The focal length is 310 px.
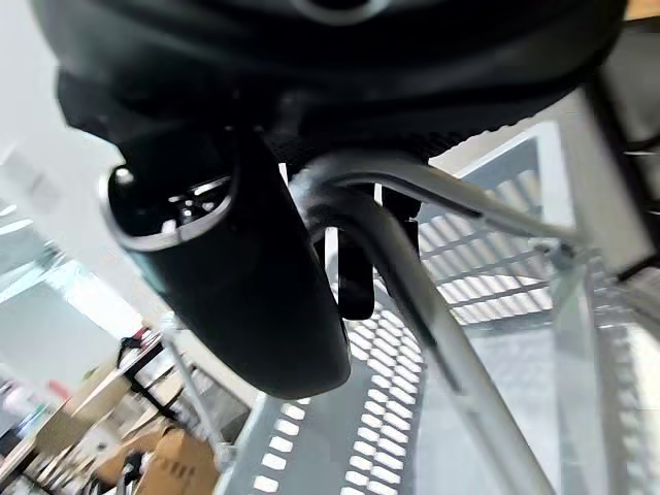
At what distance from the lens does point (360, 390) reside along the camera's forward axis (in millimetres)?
357

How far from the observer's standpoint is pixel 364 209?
82 mm

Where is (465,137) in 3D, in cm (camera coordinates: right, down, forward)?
(3.0, -2.6, 6.8)

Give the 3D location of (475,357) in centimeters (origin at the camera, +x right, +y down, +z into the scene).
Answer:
(4.0, 2.7, 8.5)

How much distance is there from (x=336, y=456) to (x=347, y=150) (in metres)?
0.331

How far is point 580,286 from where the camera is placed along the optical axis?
0.176 metres

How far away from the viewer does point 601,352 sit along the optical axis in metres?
0.156

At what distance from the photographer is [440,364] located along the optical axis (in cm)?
8.3

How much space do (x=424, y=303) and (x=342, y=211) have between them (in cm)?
3.3

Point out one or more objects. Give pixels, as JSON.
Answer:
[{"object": "handle bar", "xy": [411, 278]}]

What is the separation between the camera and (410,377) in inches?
15.79

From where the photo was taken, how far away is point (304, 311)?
0.065 meters

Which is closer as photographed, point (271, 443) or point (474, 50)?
point (474, 50)

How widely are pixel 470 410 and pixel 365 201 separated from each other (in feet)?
0.204

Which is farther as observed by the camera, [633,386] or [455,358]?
[633,386]

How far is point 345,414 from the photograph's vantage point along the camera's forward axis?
33.6 cm

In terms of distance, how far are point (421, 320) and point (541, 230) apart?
5.44 inches

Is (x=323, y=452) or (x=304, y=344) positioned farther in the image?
(x=323, y=452)
